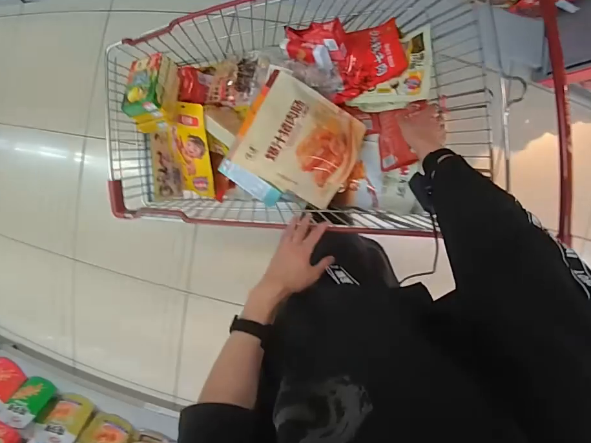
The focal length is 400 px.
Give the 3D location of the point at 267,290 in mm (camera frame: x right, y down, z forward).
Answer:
(-41, 103, 587)

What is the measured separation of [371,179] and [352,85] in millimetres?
226

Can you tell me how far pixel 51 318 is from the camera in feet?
6.04

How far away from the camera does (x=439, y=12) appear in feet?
2.34

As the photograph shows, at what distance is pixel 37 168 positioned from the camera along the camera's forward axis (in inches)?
67.26

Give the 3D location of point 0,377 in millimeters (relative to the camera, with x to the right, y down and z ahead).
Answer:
(-1561, 873, 1567)

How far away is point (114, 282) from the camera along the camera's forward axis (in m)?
1.74

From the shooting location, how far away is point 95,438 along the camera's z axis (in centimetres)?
153.5

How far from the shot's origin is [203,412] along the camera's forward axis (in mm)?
435

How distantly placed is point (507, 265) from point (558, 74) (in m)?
0.39

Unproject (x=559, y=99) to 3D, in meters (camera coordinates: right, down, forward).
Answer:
(0.439, -0.192, 0.518)

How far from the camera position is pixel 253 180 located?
0.88 m

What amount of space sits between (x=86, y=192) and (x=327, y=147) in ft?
4.36

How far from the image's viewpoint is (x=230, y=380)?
1.545 ft

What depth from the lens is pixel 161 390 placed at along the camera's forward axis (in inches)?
72.42
